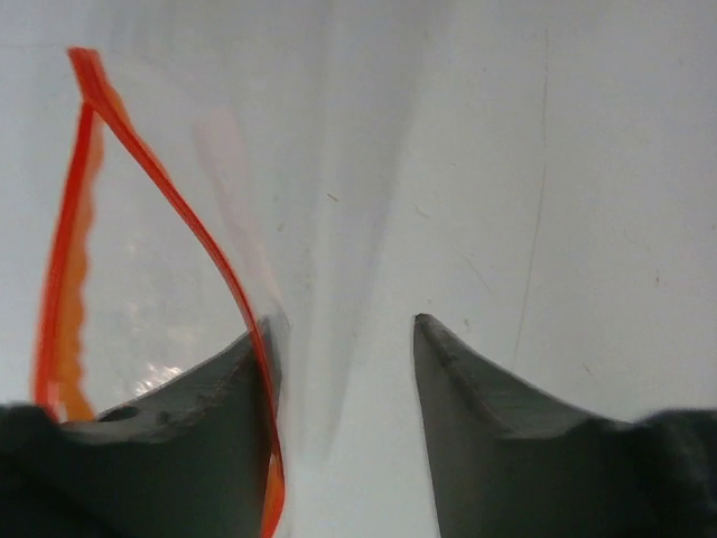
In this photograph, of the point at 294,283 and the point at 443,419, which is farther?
the point at 294,283

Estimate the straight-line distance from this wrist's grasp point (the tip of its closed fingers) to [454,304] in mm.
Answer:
147

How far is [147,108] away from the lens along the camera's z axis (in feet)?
1.008

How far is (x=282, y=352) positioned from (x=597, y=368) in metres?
0.186

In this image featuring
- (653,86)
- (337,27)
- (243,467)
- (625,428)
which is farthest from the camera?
(337,27)

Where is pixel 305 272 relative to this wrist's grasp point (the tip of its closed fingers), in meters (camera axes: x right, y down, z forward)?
(-0.030, -0.015, 0.149)

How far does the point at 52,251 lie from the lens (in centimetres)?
32.8

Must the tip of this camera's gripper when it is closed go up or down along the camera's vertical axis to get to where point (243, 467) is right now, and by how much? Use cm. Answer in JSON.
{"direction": "down", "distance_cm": 2.2}

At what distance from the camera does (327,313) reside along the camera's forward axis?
298 mm

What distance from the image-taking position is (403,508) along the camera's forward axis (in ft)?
0.986

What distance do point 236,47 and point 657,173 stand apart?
9.91 inches

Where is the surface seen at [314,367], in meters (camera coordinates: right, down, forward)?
(-0.028, 0.062, 0.302)

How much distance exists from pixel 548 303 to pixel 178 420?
0.244 metres

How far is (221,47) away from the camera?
11.64 inches

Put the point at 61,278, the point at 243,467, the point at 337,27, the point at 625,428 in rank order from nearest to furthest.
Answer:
the point at 625,428 → the point at 243,467 → the point at 337,27 → the point at 61,278

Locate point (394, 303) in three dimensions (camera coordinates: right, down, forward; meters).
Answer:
(0.022, 0.020, 0.290)

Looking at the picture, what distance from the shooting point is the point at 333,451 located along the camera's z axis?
30.5 cm

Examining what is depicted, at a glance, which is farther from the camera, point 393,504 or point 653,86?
point 393,504

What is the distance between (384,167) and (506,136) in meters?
0.071

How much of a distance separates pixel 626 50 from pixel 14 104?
15.20 inches

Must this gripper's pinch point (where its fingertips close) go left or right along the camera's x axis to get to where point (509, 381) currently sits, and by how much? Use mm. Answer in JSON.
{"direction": "right", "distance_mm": 33}

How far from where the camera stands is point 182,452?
0.061 m

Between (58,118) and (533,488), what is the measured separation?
0.368 metres

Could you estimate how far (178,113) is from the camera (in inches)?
11.96

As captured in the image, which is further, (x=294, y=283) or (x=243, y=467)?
(x=294, y=283)

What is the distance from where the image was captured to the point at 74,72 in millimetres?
314

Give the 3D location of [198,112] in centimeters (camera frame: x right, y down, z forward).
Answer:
(-10.1, -9.9, 30.2)
